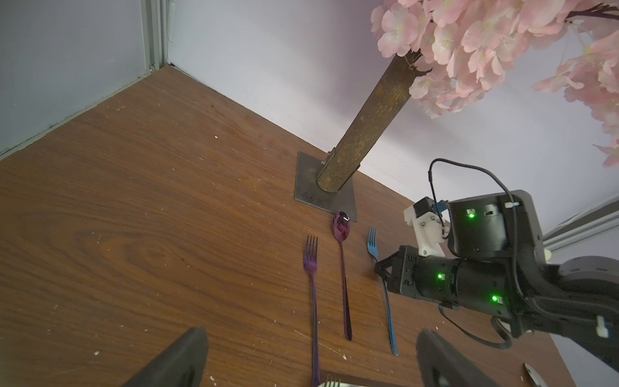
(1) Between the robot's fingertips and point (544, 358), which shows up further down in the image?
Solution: In the image, point (544, 358) appears further down.
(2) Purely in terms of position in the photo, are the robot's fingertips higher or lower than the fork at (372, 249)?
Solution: The robot's fingertips are lower in the photo.
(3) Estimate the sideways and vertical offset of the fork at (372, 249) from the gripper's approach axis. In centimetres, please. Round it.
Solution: To line the gripper up with the fork at (372, 249) in its own frame, it should move 13 cm to the right and 19 cm down.
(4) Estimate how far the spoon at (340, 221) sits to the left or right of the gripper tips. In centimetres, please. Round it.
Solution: Seen from the wrist camera, the spoon at (340, 221) is offset from the fingertips by 6 cm to the right.
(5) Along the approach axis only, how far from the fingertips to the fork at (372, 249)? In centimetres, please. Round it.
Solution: The gripper's remaining advance to be level with the fork at (372, 249) is 32 cm.
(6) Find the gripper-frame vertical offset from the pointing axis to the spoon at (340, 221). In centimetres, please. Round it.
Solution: In the end effector's frame, the vertical correction needed to align with the spoon at (340, 221) is 13 cm down.
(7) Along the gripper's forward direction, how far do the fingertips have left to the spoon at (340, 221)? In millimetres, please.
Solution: Counting only the direction the gripper points, the spoon at (340, 221) is ahead of the jaw tips by 321 mm.
